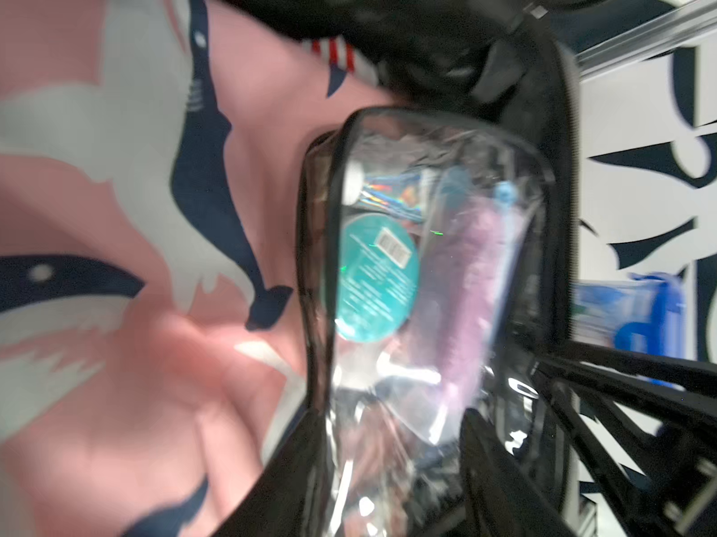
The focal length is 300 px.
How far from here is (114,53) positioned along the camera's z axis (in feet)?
0.26

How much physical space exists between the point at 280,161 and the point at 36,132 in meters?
0.07

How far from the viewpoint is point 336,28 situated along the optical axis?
0.15 m

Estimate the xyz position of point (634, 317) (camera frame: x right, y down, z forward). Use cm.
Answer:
(20.5, 3.4, 20.6)

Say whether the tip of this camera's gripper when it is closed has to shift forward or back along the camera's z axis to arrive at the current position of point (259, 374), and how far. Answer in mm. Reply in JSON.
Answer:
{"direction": "forward", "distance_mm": 37}

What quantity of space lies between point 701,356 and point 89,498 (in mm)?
646

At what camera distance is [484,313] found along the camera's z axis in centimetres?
14.6

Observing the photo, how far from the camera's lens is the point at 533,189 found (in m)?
0.15

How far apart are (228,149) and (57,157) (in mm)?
41

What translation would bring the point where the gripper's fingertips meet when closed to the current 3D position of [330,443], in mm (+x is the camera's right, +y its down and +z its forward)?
(-19, 17, 27)

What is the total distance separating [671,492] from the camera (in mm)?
99

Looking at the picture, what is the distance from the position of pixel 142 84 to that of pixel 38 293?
60mm

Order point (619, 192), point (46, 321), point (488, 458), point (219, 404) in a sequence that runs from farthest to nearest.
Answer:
point (619, 192) → point (219, 404) → point (46, 321) → point (488, 458)

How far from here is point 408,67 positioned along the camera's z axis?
0.597 ft

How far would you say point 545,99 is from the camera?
0.18 m

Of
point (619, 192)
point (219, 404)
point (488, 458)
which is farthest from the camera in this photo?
point (619, 192)

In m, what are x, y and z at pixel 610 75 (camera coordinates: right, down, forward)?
(0.416, -0.298, 0.448)

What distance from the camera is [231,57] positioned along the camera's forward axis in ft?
0.36

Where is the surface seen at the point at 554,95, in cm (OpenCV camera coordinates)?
(12.5, -10.3, 17.7)

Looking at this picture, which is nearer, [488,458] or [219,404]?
[488,458]

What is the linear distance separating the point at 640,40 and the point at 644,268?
32.4cm

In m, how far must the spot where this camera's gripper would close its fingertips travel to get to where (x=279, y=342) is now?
0.06

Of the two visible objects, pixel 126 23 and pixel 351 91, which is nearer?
pixel 126 23

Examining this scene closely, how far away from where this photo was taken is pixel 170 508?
104 mm

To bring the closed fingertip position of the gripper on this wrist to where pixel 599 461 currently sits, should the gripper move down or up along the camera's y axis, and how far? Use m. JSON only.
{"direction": "down", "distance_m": 0.026}

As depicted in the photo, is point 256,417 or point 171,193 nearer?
point 171,193

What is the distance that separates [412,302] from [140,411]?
0.11 metres
